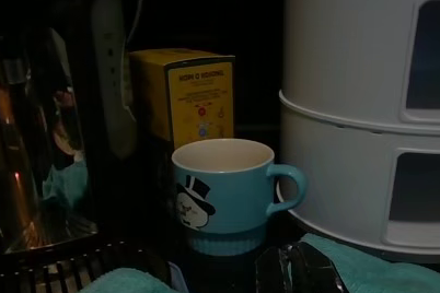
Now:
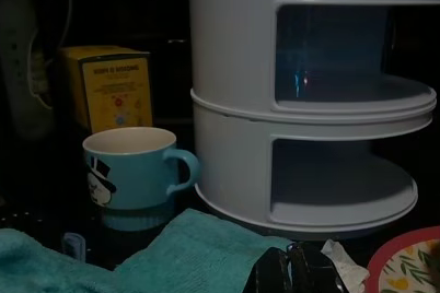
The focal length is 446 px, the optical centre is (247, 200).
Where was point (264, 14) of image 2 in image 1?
[404, 12]
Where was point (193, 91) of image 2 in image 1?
[284, 97]
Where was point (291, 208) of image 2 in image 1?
[404, 228]
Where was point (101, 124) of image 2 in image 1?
[183, 136]
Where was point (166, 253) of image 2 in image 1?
hidden
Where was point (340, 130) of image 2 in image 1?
out of view
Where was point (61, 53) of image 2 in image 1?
[134, 57]
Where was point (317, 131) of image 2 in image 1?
out of view
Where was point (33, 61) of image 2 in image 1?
[122, 68]
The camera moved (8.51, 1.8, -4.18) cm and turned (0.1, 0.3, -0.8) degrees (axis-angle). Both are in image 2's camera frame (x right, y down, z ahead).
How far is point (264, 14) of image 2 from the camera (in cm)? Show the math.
Same point in image 1: (404, 12)
Lens distortion: small
Without the rotation = (404, 12) rotated by (-0.1, -0.3, 0.8) degrees = (404, 15)
Disparity in x = 404 - 264 = 140 px
Pixels from centre = 404 - 247 = 157 px
Depth = (focal length * move right - pixels from centre * move ahead) / disparity = (446 * 8.51 - 157 * (-4.18)) / 140 = (3795.46 - (-656.26)) / 140 = 4451.72 / 140 = 31.8 cm
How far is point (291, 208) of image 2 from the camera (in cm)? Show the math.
Same point in image 1: (404, 228)
Lens distortion: small
Without the rotation = (404, 228) rotated by (-0.1, -0.3, 0.8) degrees = (401, 231)
Disparity in x = 401 - 291 = 110 px
Pixels from centre = 401 - 247 = 154 px
Depth = (focal length * move right - pixels from centre * move ahead) / disparity = (446 * 8.51 - 154 * (-4.18)) / 110 = (3795.46 - (-643.72)) / 110 = 4439.18 / 110 = 40.4 cm
